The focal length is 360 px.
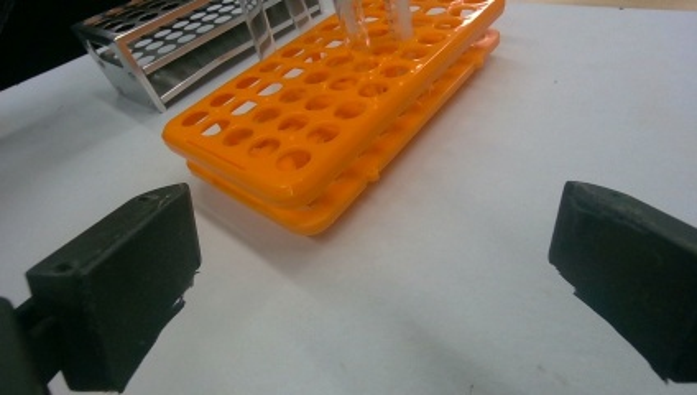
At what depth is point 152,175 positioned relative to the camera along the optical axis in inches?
10.83

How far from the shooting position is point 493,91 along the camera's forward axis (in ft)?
0.876

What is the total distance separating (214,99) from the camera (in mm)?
238

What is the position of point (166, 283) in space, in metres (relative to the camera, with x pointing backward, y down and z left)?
(-0.075, 0.018, 0.038)

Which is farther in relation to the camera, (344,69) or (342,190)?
(344,69)

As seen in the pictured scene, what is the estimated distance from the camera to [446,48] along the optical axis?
8.88 inches

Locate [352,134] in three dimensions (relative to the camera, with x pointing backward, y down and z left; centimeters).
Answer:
(-18.1, -3.2, -0.2)

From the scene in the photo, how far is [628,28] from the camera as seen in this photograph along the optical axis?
29.2 centimetres

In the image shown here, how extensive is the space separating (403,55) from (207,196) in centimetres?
16.2

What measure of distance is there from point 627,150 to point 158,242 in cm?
23.8

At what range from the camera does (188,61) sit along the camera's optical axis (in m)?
0.353

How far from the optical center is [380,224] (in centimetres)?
20.0

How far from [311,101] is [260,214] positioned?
0.076 meters

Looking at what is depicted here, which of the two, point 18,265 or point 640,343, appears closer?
point 640,343

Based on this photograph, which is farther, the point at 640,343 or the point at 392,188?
the point at 392,188

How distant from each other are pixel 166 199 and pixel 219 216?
0.516 ft

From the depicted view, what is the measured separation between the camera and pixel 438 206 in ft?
0.659

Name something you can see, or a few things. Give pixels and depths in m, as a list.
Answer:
- metal rack [188,41]: 0.338 m
- orange rack [329,106]: 0.200 m
